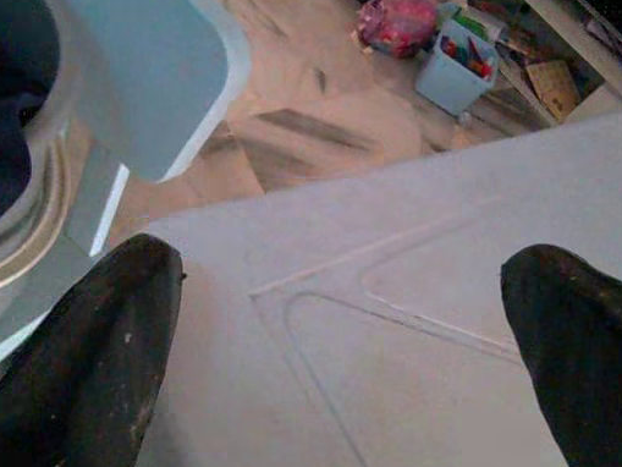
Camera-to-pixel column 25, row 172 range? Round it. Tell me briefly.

About 28 cm.

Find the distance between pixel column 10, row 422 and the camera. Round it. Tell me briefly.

Maybe 5 cm.

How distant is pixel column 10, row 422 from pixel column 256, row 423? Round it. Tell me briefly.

About 6 cm.

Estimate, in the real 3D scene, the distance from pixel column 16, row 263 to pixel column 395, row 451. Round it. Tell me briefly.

37 cm or so.

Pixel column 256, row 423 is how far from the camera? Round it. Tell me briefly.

About 10 cm from the camera.

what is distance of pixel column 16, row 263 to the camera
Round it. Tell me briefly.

Estimated at 39 cm.

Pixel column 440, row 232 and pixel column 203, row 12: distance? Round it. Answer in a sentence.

My estimate is 30 cm.

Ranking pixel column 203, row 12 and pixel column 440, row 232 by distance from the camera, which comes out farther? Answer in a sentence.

Pixel column 203, row 12 is farther.

